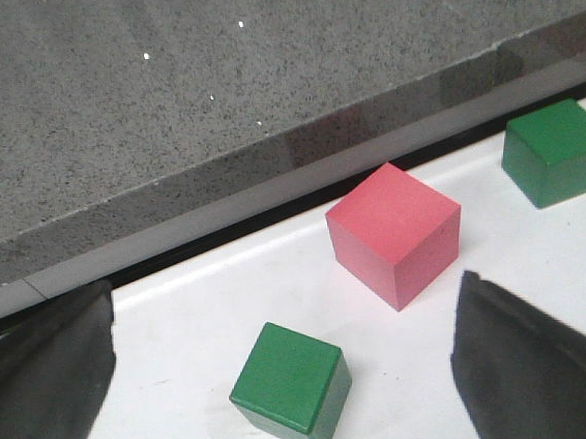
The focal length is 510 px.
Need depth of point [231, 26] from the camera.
~0.435 m

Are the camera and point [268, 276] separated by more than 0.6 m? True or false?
False

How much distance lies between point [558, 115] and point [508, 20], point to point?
~0.075 m

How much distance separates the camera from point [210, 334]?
~0.364 m

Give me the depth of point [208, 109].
~0.368 m

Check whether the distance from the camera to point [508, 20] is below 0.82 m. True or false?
True

